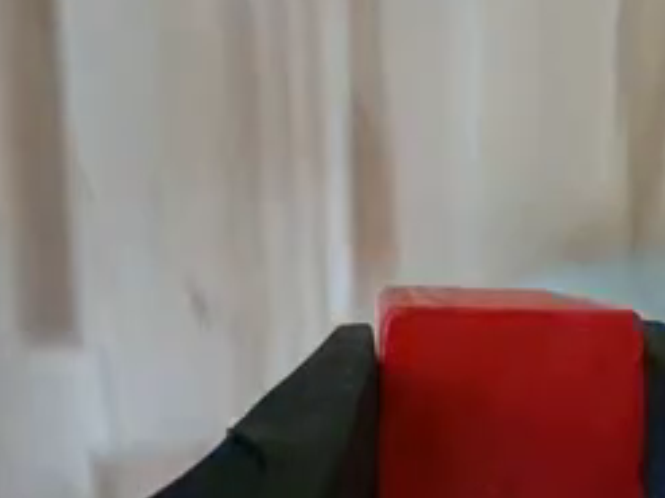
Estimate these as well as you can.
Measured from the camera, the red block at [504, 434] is 95 mm away.
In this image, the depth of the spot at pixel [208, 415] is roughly 306 mm.
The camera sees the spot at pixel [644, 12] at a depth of 293 mm.
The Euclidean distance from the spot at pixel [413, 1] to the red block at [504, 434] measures 214 mm.
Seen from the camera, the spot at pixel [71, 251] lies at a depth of 288 mm.
